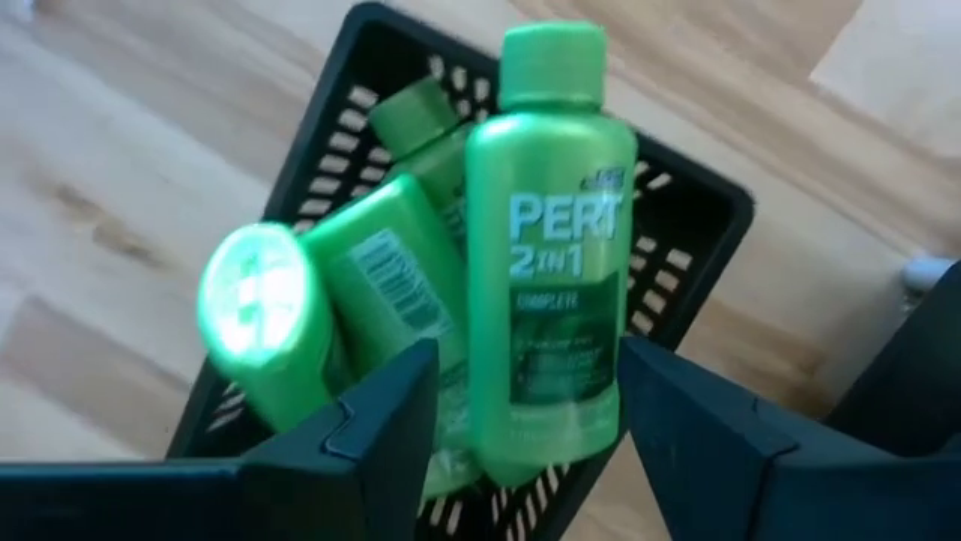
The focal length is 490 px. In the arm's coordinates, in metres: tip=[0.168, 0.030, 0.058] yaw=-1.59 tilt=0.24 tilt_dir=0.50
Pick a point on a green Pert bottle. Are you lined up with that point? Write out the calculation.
Green Pert bottle: pixel (551, 152)
Spot straight below the gripper: (536, 351)
Error right in the picture ≈ 0.003 m
Error up in the picture ≈ 0.042 m
Picture right, in the arm's axes = (cos(yaw), sin(yaw)) = (cos(-1.59), sin(-1.59)) = (-0.019, -1.000)
Picture up, in the arm's axes = (-sin(yaw), cos(yaw)) = (1.000, -0.019)
Move = error right × picture right + error up × picture up = 0.003 × (-0.019, -1.000) + 0.042 × (1.000, -0.019) = (0.042, -0.004) m
New position = tip + move = (0.168, 0.030) + (0.042, -0.004) = (0.210, 0.026) m
Length of the move = √(0.042² + (-0.004)²) = 0.042 m
Lined up (within 0.02 m)? 0.042 ≥ 0.02, so no
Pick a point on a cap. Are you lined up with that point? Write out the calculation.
Cap: pixel (556, 51)
Spot straight below the gripper: (536, 351)
Error right in the picture ≈ 0.004 m
Error up in the picture ≈ 0.062 m
Picture right, in the arm's axes = (cos(yaw), sin(yaw)) = (cos(-1.59), sin(-1.59)) = (-0.019, -1.000)
Picture up, in the arm's axes = (-sin(yaw), cos(yaw)) = (1.000, -0.019)
Move = error right × picture right + error up × picture up = 0.004 × (-0.019, -1.000) + 0.062 × (1.000, -0.019) = (0.062, -0.005) m
New position = tip + move = (0.168, 0.030) + (0.062, -0.005) = (0.230, 0.025) m
Length of the move = √(0.062² + (-0.005)²) = 0.062 m
Lined up (within 0.02 m)? 0.062 ≥ 0.02, so no
